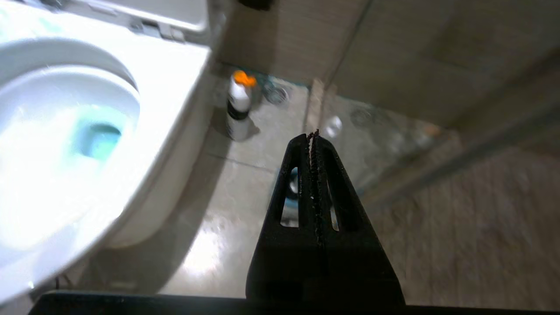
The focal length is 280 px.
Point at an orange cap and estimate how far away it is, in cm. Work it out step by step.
Position in the image: (246, 80)
Opposite edges: (233, 74), (255, 83)
Size in pixels = sqrt((255 - 233)**2 + (83 - 74)**2) = 24 px
Real size ~ 5.9 cm
Distance = focal length * real size / size in pixels = 280 * 5.9 / 24 = 68.8 cm
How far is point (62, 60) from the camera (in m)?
0.511
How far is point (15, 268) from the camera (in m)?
0.335
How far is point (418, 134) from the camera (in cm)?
102.6
